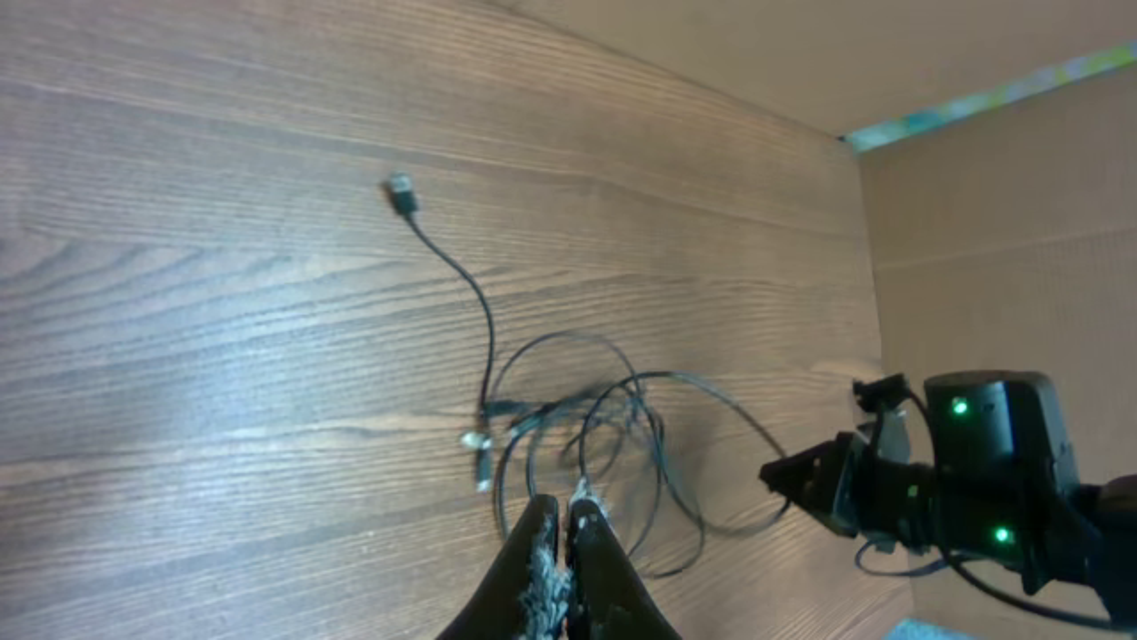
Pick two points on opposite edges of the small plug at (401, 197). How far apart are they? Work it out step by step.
Real size: about 3.6 cm
Endpoints: (395, 172), (406, 215)
Apparent size = sqrt((406 - 395)^2 + (215 - 172)^2) = 44 px
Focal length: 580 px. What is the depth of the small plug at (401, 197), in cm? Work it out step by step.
Depth = focal length * real size / apparent size = 580 * 3.6 / 44 = 47.5 cm
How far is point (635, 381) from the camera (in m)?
0.61
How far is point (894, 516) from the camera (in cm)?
42.0
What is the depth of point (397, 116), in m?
0.47
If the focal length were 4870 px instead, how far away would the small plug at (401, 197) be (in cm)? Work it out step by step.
Depth = focal length * real size / apparent size = 4870 * 3.6 / 44 = 398.5 cm
